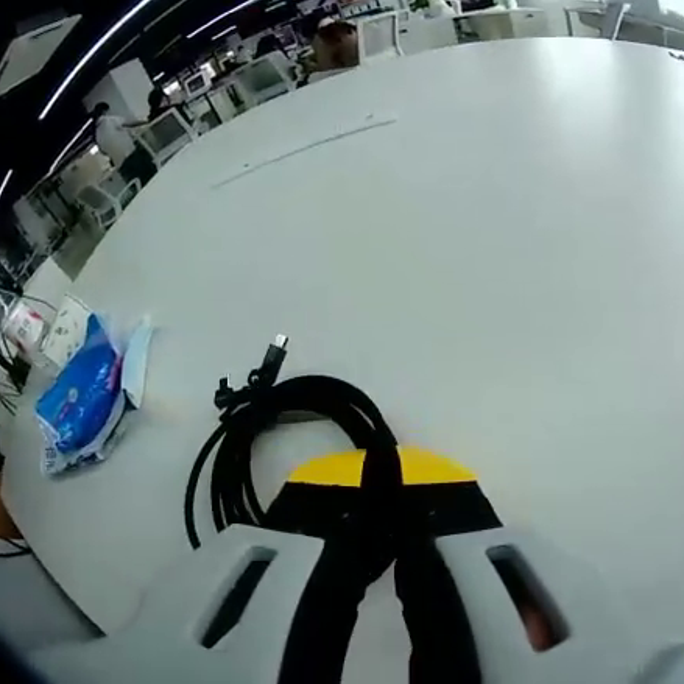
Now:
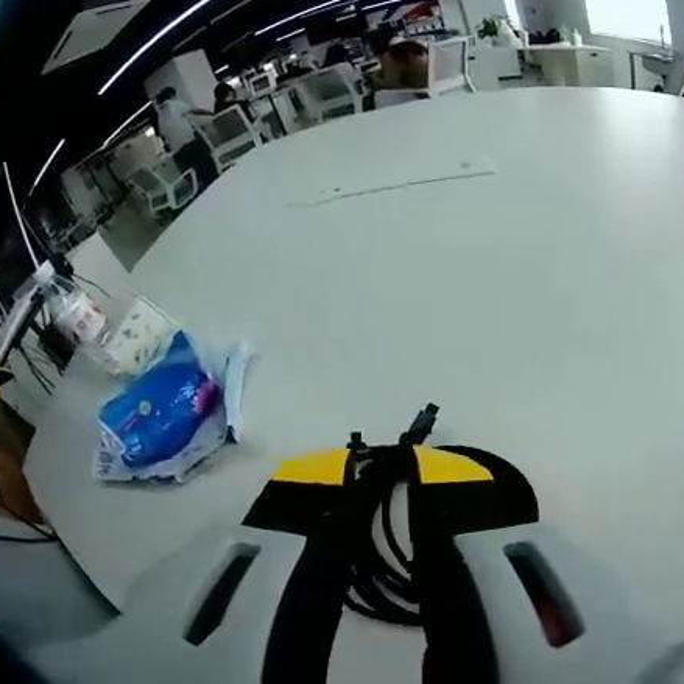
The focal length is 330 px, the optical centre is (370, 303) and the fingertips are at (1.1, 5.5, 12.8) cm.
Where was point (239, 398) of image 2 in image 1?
[143, 366]
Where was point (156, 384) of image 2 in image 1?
[79, 370]
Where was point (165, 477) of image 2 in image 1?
[89, 456]
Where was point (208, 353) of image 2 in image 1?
[121, 334]
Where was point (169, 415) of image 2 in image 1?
[90, 397]
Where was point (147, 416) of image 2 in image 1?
[75, 403]
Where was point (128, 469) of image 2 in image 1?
[63, 457]
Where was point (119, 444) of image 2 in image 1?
[54, 434]
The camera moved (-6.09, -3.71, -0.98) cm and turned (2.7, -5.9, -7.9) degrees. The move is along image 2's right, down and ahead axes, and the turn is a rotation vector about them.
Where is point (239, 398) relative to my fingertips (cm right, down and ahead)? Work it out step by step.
Match in image 1: (143, 366)
Lens distortion: too large to triangulate
Depth by eye: about 23.6 cm
Right of the camera: about -10.3 cm
Down from the camera: about 7.4 cm
From the fingertips = (right, down, depth) - fingertips = (-10.3, 7.4, 23.6) - (1.1, 5.5, 12.8) = (-11.4, 1.9, 10.8) cm
Is that point where the fingertips would close? no
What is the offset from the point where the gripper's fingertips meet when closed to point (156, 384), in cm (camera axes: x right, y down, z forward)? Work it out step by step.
Match in image 1: (79, 370)
Lens distortion: too large to triangulate
Depth by eye: about 24.7 cm
Right of the camera: about -19.4 cm
Down from the camera: about 7.4 cm
From the fingertips = (right, down, depth) - fingertips = (-19.4, 7.4, 24.7) - (1.1, 5.5, 12.8) = (-20.5, 1.9, 11.9) cm
Is that point where the fingertips would close? no
